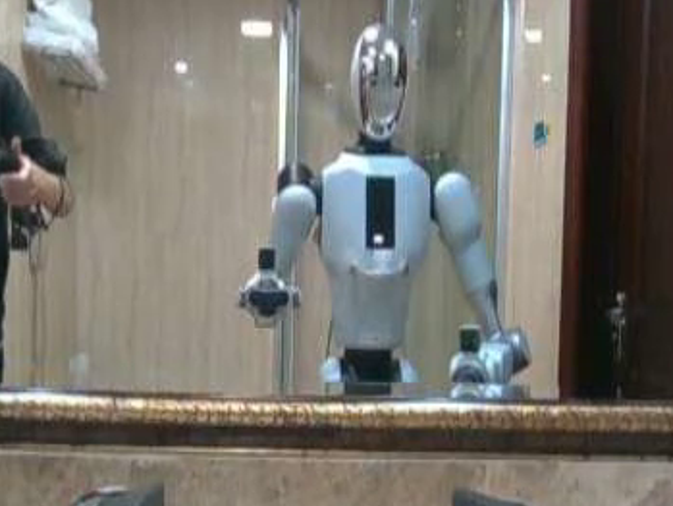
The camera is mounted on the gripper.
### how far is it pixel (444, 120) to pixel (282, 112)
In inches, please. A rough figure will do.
30 inches

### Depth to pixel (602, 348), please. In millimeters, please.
1798 millimeters

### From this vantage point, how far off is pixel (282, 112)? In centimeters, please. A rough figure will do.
276 centimeters

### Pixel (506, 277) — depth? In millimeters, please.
2156 millimeters

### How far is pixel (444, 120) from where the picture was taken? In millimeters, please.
2944 millimeters

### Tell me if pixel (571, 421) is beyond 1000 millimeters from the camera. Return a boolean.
False

